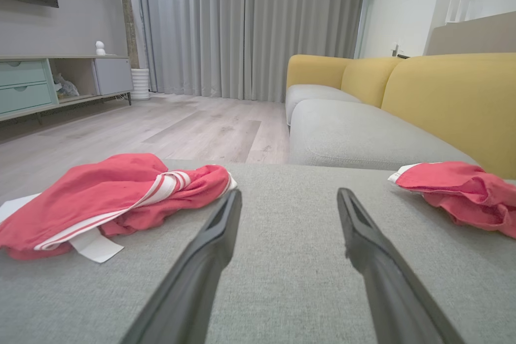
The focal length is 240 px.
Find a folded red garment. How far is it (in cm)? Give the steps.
Pixel: (475, 198)
Endpoints: (471, 225), (495, 176)
Apparent span = √((495 − 471)² + (225 − 176)²) = 55 px
True span ≈ 6.0 cm
Distance = focal length × true span / apparent span = 240 × 6.0 / 55 = 26.2 cm
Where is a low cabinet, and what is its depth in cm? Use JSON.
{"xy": [21, 88], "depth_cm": 145.9}
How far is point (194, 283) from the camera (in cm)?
6.6
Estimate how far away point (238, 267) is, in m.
0.23
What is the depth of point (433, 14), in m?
1.62
